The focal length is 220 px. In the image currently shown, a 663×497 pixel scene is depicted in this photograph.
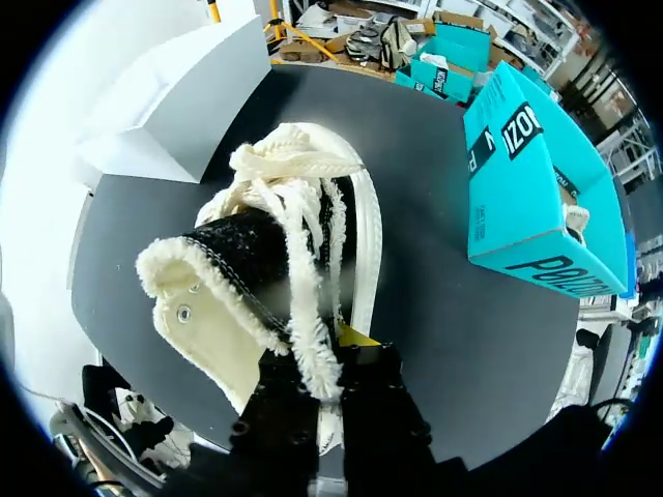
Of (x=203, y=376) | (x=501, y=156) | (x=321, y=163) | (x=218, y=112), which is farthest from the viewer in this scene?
(x=218, y=112)

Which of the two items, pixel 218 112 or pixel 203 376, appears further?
pixel 218 112

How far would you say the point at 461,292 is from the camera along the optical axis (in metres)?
0.240

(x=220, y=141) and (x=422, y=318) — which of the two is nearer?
(x=422, y=318)

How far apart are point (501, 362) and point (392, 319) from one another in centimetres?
20.6

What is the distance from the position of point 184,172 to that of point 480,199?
0.398 m

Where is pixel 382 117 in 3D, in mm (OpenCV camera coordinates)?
(79, -204, 296)

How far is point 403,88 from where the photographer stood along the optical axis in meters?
0.316

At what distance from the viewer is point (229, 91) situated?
24.9cm

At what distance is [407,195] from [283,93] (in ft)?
0.907

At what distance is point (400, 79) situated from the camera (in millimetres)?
921

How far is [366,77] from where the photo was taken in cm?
32.2

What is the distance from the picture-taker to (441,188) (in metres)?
0.270

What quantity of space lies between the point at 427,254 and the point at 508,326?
0.594 ft

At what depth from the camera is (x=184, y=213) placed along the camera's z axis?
26.0 centimetres

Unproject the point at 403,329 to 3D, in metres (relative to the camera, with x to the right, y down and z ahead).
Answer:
(0.082, 0.097, 0.231)

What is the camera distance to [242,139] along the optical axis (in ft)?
0.939
